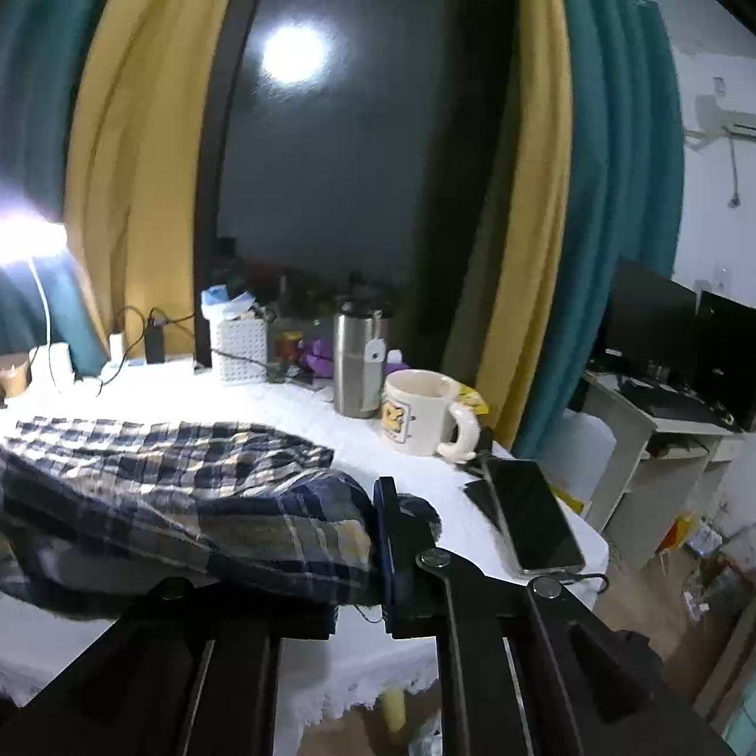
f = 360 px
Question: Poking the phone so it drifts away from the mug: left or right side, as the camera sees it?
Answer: left

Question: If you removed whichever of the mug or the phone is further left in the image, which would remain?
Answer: the phone

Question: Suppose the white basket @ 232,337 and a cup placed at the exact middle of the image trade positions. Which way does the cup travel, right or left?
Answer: left

